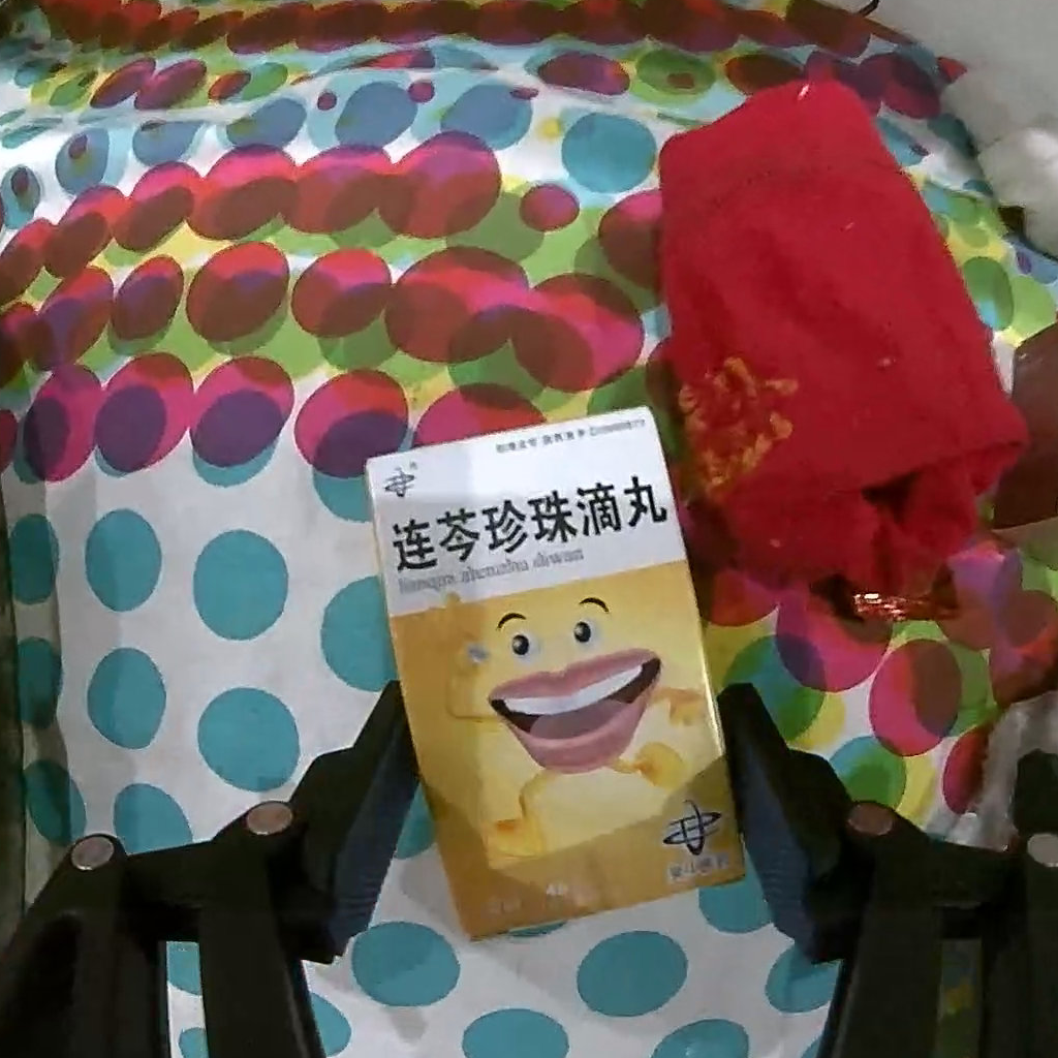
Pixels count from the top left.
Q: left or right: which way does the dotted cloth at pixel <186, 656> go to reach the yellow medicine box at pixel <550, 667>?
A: Right
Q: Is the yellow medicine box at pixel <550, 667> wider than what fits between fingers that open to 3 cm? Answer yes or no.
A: Yes
